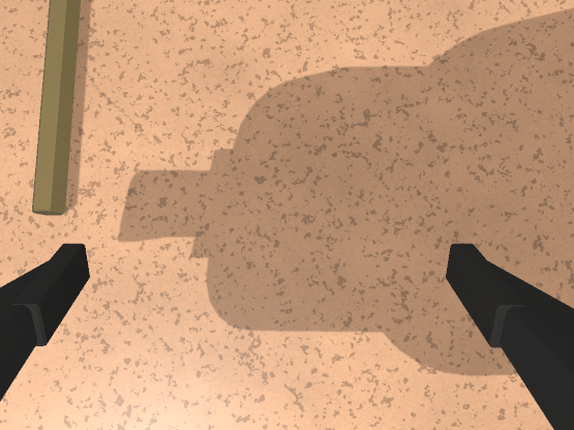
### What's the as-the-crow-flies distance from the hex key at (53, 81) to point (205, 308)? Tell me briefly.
78 mm

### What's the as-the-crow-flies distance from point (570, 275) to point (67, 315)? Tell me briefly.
140 mm

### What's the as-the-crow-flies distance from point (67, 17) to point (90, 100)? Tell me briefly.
24 mm

